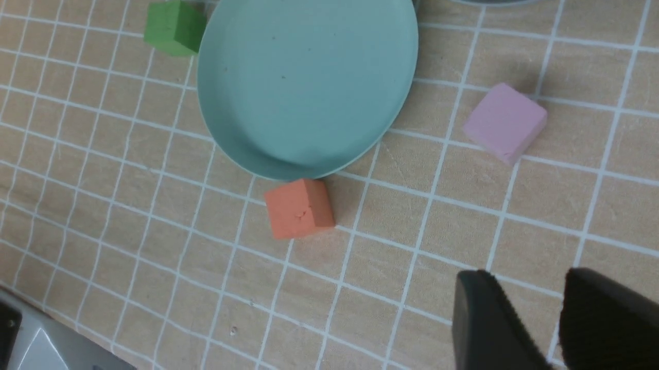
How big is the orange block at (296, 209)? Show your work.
True size ≈ 4.7 cm
Endpoints: (269, 217), (330, 200)
Size in pixels = sqrt((330 - 269)^2 + (217 - 200)^2) = 63 px
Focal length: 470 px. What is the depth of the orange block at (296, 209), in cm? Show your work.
Depth = focal length * true size / size in pixels = 470 * 4.7 / 63 = 35.1 cm
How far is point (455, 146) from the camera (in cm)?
32.4
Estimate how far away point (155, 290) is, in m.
0.414
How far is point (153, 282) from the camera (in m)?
0.415
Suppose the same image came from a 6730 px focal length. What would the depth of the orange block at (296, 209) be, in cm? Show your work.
Depth = focal length * true size / size in pixels = 6730 * 4.7 / 63 = 502.1 cm
